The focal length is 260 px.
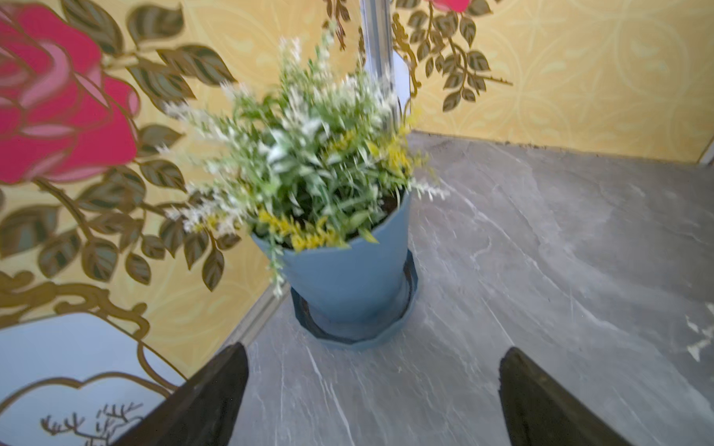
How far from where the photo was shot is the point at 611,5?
0.991 feet

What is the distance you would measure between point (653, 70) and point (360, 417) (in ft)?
1.687

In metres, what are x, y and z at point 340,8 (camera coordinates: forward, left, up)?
(0.371, 0.023, 0.292)

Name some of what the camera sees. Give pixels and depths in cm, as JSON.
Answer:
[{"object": "plant pot", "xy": [346, 277], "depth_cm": 18.9}]

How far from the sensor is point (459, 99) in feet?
1.515

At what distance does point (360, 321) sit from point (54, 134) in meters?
0.257

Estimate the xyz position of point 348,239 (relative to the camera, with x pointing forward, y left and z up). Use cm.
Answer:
(16.9, 0.5, -1.0)

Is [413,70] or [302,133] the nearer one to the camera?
[302,133]

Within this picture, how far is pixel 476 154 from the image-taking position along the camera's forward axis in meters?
0.426

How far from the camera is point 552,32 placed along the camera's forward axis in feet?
1.129

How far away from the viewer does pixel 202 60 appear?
0.772ft

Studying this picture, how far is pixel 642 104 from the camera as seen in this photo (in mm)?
344

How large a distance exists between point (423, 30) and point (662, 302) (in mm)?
445

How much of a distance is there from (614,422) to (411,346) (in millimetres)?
145

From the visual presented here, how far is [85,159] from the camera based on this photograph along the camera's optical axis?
190mm

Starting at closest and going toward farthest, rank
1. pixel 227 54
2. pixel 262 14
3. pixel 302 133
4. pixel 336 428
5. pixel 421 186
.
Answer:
pixel 302 133
pixel 421 186
pixel 336 428
pixel 227 54
pixel 262 14

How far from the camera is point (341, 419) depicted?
215 millimetres

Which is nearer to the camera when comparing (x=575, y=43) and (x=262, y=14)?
(x=262, y=14)
